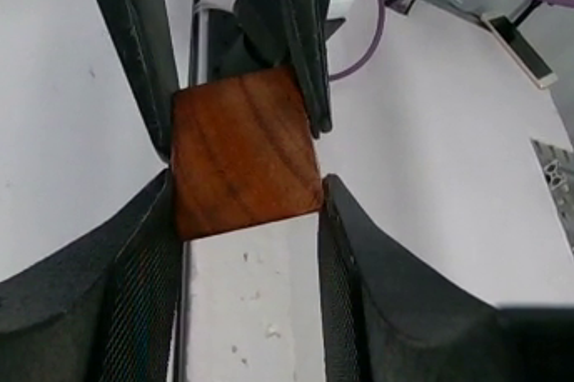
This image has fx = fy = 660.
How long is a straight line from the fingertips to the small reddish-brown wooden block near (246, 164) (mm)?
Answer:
16 millimeters.
